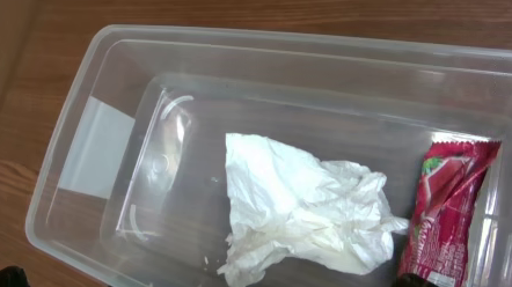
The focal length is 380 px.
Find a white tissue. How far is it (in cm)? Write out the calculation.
Pixel: (309, 213)
Opposite edges: (231, 213), (406, 224)
Span in the image = √((406 - 231)² + (224 - 213)²) = 175 px
Actual span ≈ 12.2 cm
Distance from the camera = focal length · actual span / span in the image = 380 · 12.2 / 175 = 26.5 cm
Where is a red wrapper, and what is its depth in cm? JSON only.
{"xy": [456, 163], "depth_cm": 25.4}
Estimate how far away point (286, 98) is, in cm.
33.2
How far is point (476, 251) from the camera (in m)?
0.249
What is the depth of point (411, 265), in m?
0.248
